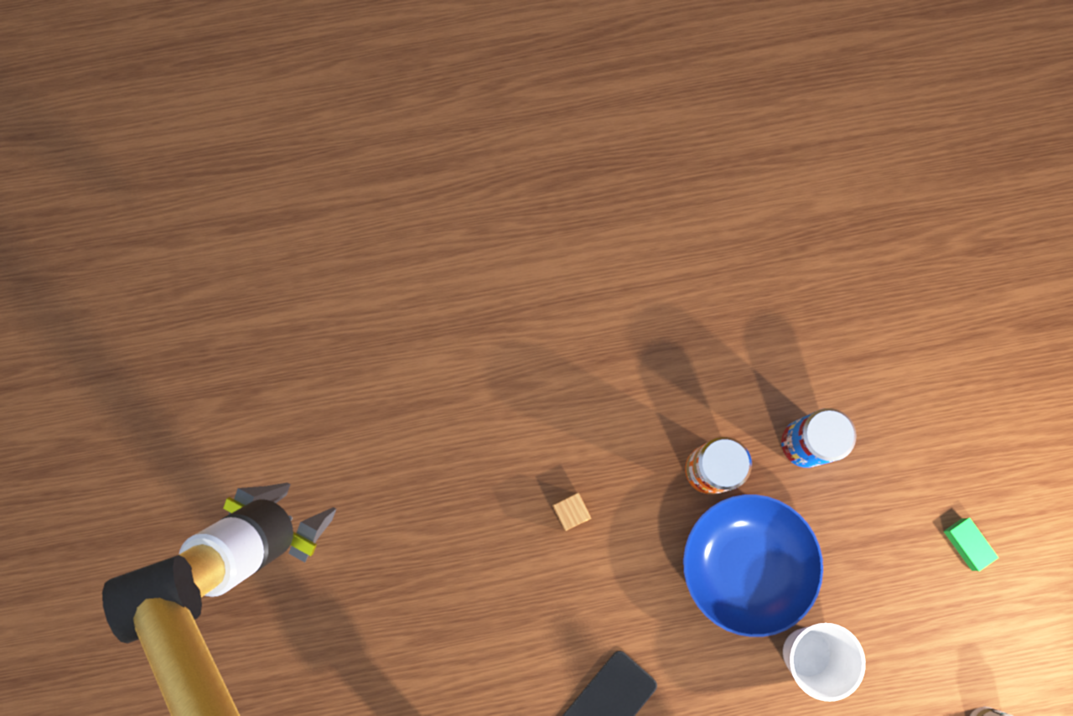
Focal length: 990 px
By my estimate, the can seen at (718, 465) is 123cm from the camera.
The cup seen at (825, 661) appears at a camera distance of 130cm.
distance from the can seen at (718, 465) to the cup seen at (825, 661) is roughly 31cm
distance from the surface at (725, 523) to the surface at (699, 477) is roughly 11cm
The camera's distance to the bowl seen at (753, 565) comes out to 132cm.
